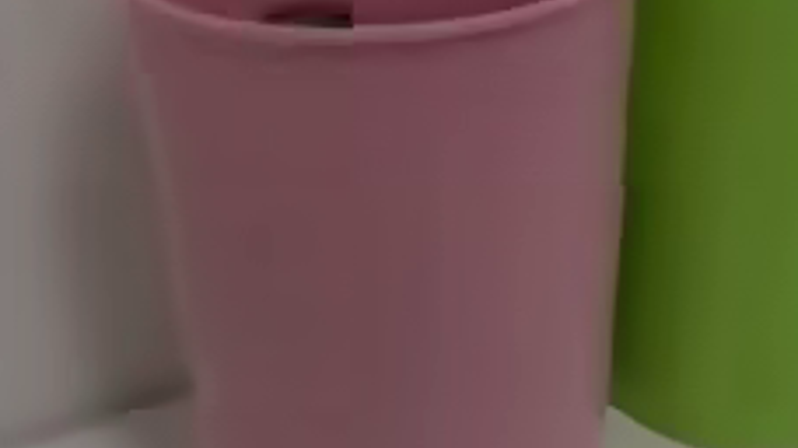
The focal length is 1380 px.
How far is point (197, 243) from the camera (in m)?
0.407
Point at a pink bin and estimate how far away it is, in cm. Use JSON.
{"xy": [390, 159], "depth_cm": 37.1}
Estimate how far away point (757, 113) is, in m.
0.466
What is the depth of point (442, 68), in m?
0.359
